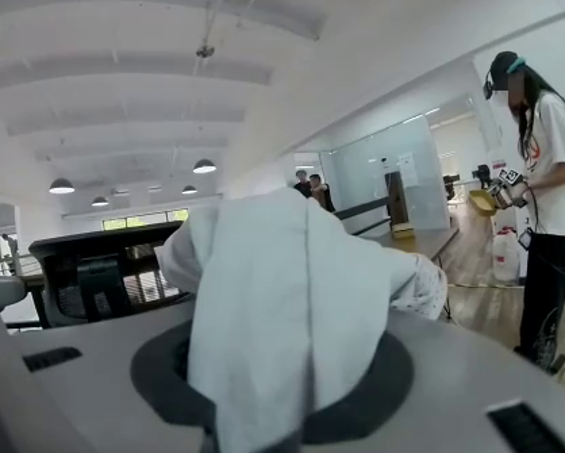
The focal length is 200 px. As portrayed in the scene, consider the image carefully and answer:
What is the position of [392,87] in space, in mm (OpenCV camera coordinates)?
(1344, -1600, 1918)

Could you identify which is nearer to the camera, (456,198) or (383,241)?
(383,241)

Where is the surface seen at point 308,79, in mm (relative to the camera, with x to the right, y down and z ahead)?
(478, -2471, 2896)

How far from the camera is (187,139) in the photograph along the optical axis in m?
5.047

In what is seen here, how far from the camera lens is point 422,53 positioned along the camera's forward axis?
1487 mm

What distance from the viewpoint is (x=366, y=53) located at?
6.506 feet

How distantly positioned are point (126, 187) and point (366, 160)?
23.134 feet

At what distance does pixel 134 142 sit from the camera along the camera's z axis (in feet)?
13.981

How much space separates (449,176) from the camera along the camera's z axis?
3242 millimetres

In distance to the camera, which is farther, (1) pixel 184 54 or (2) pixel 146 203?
(2) pixel 146 203

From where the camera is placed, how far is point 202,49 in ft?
5.405

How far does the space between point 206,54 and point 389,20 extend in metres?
2.289

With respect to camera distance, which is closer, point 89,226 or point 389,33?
point 389,33

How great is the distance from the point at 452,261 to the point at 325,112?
3068 millimetres

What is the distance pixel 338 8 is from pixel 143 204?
7.051m

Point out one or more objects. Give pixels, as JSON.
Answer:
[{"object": "clothing", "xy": [285, 300]}, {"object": "standing person", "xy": [550, 192]}, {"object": "chair", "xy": [104, 265]}]

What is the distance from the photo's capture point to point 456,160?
9.971 feet

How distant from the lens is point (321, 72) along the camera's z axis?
2656 mm
